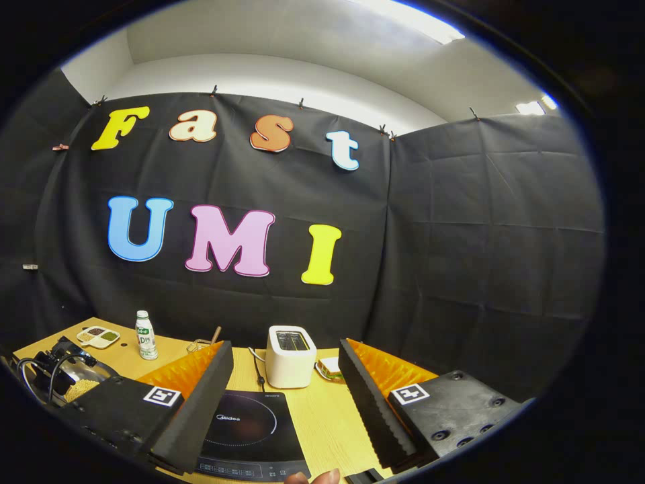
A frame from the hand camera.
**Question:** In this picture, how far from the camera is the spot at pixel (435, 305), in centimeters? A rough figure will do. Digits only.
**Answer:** 89

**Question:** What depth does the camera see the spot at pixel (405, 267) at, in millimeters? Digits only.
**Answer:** 1084

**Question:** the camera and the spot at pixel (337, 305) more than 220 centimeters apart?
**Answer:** No

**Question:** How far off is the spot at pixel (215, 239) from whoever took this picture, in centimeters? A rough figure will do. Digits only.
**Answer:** 85

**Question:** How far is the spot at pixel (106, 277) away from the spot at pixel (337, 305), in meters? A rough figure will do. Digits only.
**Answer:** 1.16

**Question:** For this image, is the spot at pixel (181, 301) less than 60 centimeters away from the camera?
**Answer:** No

